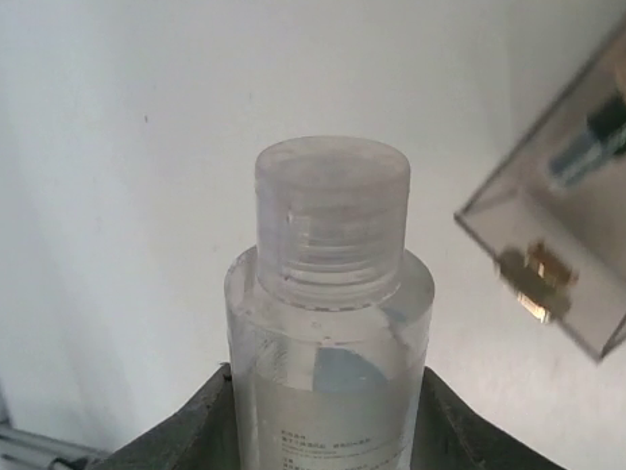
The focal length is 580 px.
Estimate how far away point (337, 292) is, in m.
0.099
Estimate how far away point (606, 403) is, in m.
0.286
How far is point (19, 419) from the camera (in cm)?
71.2
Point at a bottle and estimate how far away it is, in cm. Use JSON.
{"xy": [328, 286], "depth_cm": 9.9}
